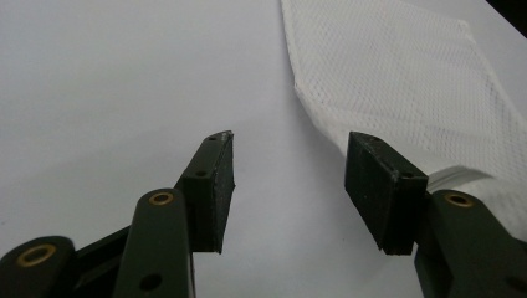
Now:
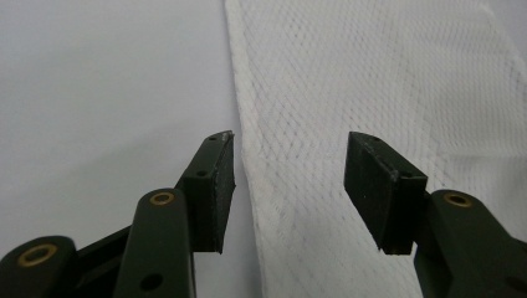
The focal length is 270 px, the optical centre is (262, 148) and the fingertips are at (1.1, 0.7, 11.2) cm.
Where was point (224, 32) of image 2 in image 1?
[280, 29]
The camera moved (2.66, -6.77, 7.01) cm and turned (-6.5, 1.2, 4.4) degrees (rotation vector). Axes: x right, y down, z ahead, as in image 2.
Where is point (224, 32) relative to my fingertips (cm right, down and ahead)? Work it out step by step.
Match in image 1: (280, 29)
Lens distortion: small
Without the rotation = (280, 29) rotated by (6.5, -1.2, -4.4) degrees = (264, -10)
Parallax in y = -10 - 32 = -42 px
Pixels from centre = -10 - 148 = -158 px
Depth = (focal length * move down - pixels from centre * move ahead) / parallax = (270 * (-6.77) - (-158) * 7.01) / (-42) = (-1827.9 - (-1107.58)) / (-42) = -720.32 / (-42) = 17.2 cm
Right of the camera = (x - centre x) * depth / focal length = (224 - 262) * 17.2 / 270 = -2.4 cm
Down from the camera = (y - centre y) * depth / focal length = (32 - 148) * 17.2 / 270 = -7.4 cm
Offset = (right, down, depth) - fingertips = (-2.4, -7.4, 17.2) - (1.1, 0.7, 11.2) = (-3.5, -8.1, 6.0) cm
Is that point where the fingertips would close? no
